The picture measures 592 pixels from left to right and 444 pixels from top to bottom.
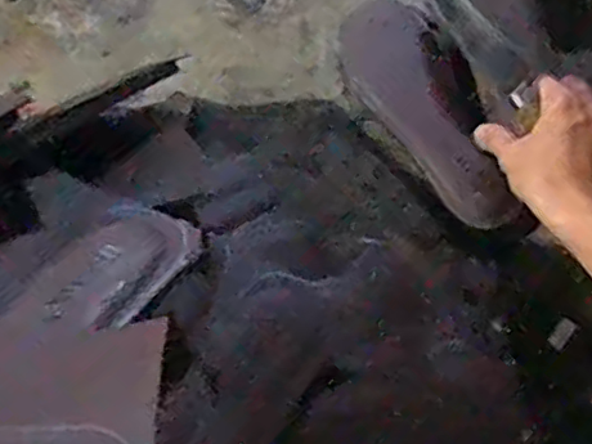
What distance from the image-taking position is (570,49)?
62.2 cm

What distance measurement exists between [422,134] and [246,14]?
8.27 inches

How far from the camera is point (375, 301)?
1.904 ft

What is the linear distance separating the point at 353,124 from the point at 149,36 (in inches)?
8.49

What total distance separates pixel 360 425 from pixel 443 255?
0.146m

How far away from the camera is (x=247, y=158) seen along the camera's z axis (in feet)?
2.063

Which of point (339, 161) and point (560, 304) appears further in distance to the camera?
point (339, 161)

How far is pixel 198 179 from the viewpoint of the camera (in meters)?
0.614

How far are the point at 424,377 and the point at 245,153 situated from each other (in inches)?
9.28

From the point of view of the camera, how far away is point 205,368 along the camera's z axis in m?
0.563

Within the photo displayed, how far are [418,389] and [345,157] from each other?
0.200 meters

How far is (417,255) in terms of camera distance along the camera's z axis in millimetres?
580

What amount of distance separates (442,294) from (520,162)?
0.135 meters

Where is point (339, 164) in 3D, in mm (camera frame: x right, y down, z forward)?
(38, -49, 622)

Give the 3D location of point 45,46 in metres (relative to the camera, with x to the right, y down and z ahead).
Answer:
(-0.221, -0.159, 0.719)

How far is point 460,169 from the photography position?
0.594 m

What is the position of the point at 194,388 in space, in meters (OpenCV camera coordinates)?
(-0.070, 0.120, 0.560)

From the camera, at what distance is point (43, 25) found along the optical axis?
0.728m

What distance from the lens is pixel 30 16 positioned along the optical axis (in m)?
0.733
